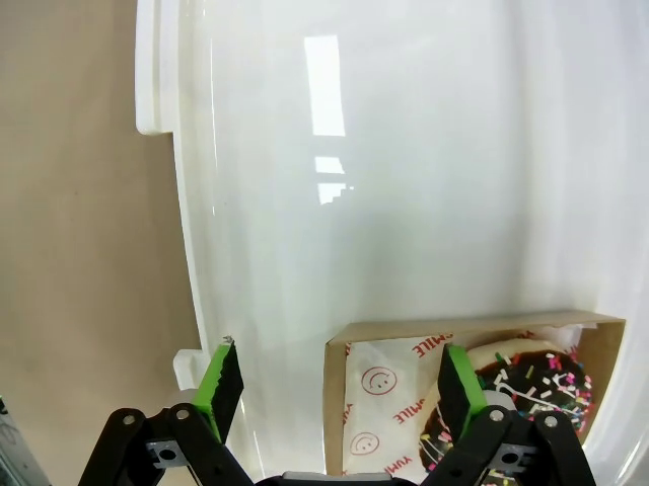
### Estimate how far from the lens the chocolate sprinkle donut @ column 532, row 389 is. Use inches. Leave out the unit.
5.3

### Is the cardboard box @ column 390, row 380 less than 20 inches out from the lens?
Yes

### how far behind pixel column 117, row 466, depth-wise, is pixel column 374, row 398? Use inches. Leave out the unit.
4.5

### Please tell me whether pixel column 32, row 248 or pixel column 65, row 442 is farther from the camera.
pixel column 65, row 442

### Depth to pixel column 194, row 194, please. Use inches. Leave out the unit.
5.9

### Need to know the nearer one: pixel column 625, row 397 or pixel column 39, row 405.
pixel column 625, row 397

### how far away is the chocolate sprinkle donut @ column 532, row 389 from the cardboard box @ column 390, row 380
Use inches. Leave out the unit.
2.8

### What distance is there between pixel column 65, row 442 and pixel column 374, row 398? Use inches. Leave out the unit.
10.5

